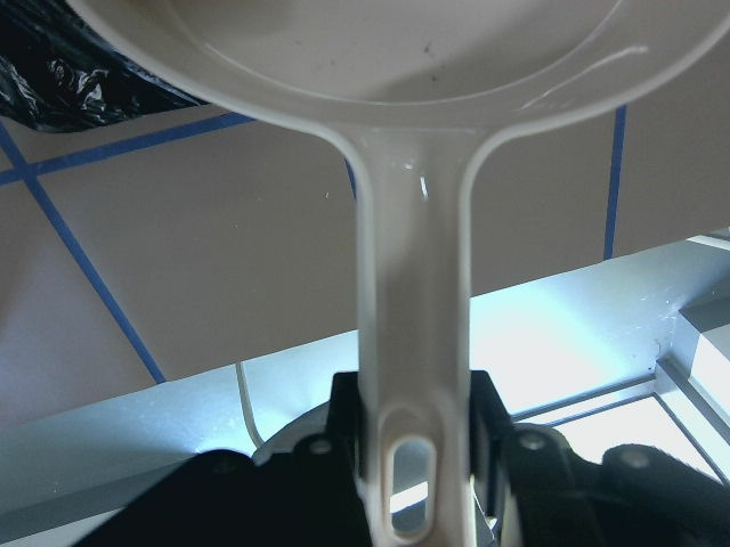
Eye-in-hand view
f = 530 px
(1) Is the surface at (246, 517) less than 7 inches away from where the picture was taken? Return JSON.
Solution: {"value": true}
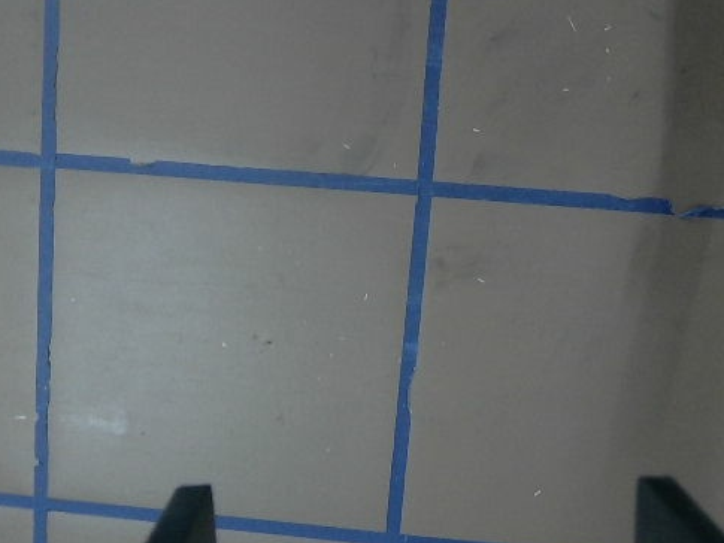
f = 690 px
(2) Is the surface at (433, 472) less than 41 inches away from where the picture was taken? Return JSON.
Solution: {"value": true}
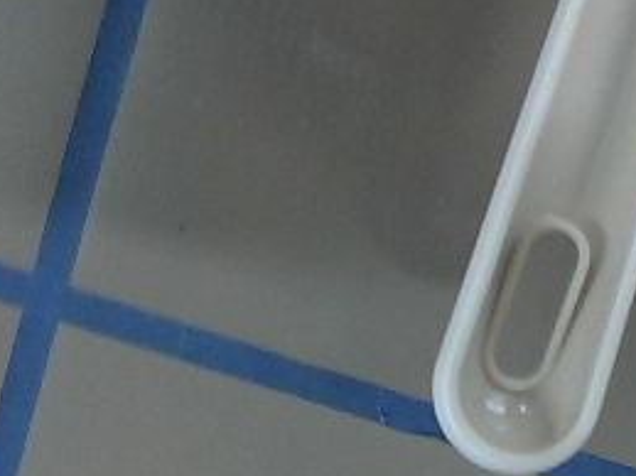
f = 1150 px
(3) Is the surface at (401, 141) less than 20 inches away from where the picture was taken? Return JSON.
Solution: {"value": true}
